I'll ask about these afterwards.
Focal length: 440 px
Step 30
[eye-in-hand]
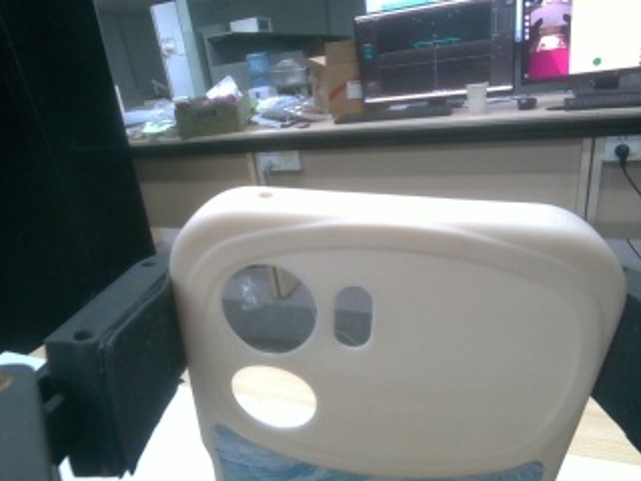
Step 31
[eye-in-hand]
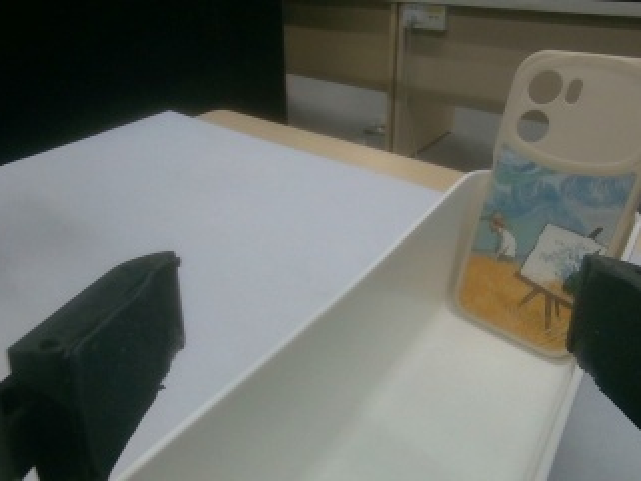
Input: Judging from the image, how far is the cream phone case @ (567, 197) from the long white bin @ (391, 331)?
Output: About 0.4 ft.
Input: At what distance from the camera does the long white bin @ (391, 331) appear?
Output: About 0.8 ft.
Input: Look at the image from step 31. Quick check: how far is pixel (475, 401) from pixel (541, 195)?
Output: About 0.4 ft.
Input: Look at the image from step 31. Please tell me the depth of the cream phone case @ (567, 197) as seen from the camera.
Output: About 0.8 ft.
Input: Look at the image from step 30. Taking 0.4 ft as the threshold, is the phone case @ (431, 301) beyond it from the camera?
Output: No.
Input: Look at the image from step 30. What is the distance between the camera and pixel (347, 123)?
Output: About 5.3 ft.
